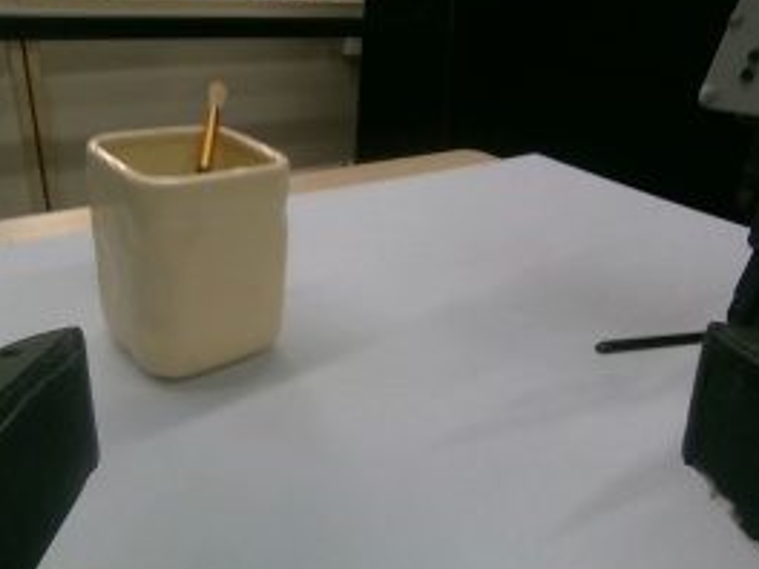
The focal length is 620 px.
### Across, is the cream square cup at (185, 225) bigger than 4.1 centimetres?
Yep.

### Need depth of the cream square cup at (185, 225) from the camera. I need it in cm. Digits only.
27.8

